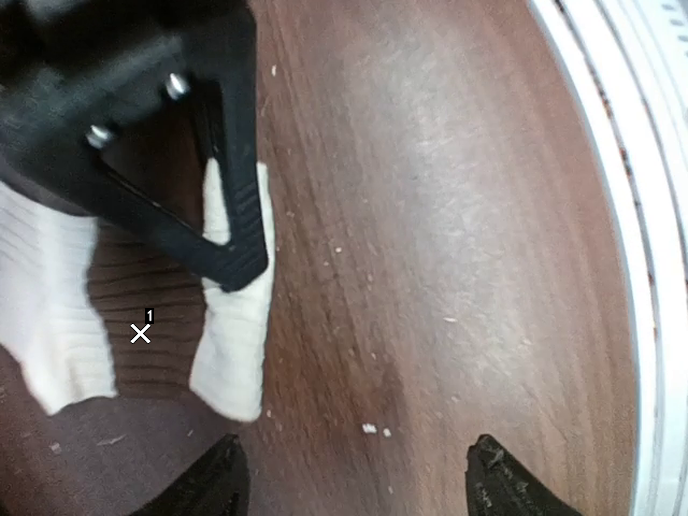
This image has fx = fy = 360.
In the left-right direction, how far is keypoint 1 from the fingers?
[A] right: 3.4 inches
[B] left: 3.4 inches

B

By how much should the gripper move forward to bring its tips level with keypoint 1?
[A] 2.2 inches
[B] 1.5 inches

B

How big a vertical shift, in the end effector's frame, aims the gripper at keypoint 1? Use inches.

up: 0.5 inches

